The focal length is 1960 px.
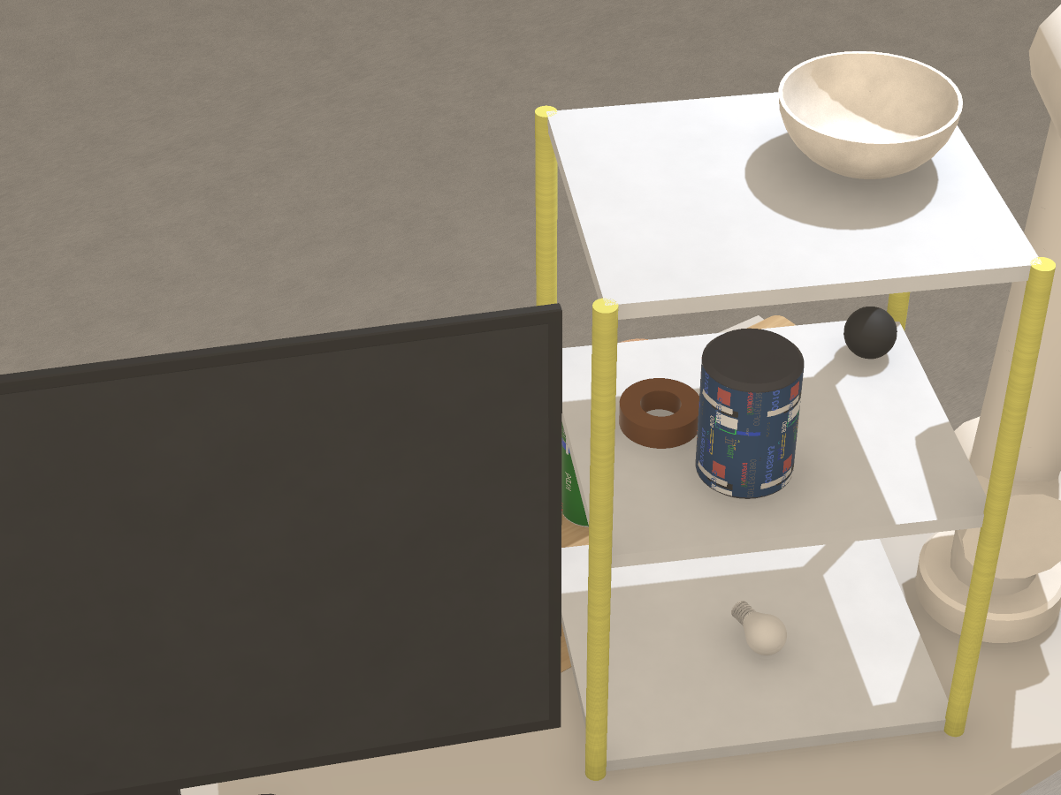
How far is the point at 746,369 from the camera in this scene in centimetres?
140.5

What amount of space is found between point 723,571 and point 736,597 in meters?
0.033

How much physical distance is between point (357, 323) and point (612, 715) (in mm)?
1600

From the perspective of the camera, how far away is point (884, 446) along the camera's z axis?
150.7cm

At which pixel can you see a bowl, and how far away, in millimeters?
(868,112), 1436 millimeters

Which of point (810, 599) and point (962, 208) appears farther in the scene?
point (810, 599)

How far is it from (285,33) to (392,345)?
2.796 meters

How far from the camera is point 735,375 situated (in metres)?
1.399

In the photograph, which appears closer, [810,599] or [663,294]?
[663,294]

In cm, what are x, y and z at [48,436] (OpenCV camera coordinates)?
(-28.8, 2.4, 116.9)

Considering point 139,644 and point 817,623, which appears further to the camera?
point 817,623

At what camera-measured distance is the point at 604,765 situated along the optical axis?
154.9 centimetres

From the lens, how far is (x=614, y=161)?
4.623ft

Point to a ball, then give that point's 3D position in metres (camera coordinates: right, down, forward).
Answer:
[870,332], at (0.272, -0.052, 1.564)

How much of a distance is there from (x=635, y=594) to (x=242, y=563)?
1.715 ft

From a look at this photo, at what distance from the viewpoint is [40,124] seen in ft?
11.787

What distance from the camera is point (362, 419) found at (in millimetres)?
1209

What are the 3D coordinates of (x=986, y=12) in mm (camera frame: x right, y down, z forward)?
(910, -769, 3904)

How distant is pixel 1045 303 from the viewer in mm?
1317
